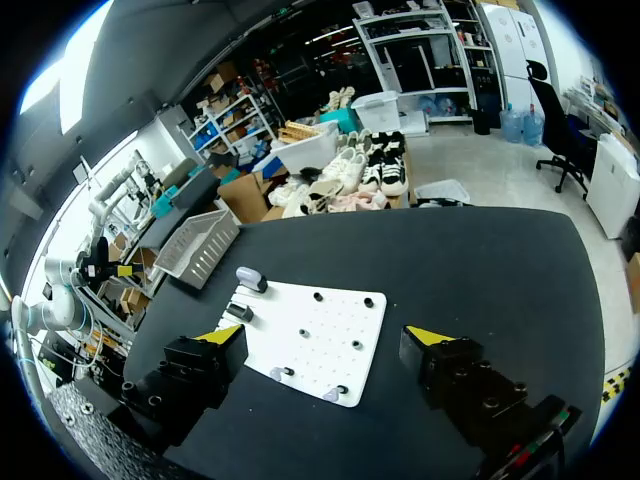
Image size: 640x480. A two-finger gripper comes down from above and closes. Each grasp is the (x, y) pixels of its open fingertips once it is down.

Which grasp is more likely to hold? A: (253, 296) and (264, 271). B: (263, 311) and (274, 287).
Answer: A

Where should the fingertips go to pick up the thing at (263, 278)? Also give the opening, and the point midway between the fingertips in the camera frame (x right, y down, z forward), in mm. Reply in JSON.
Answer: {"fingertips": [[252, 300], [258, 266]], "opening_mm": 75, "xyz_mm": [-125, 58, 368]}

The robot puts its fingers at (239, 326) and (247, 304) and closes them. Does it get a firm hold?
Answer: Yes

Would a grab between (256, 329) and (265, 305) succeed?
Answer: No

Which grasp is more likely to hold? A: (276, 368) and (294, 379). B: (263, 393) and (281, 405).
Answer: A

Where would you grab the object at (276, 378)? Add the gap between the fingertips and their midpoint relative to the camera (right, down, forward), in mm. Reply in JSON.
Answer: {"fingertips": [[275, 392], [293, 355]], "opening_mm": 60, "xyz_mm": [-55, 167, 248]}

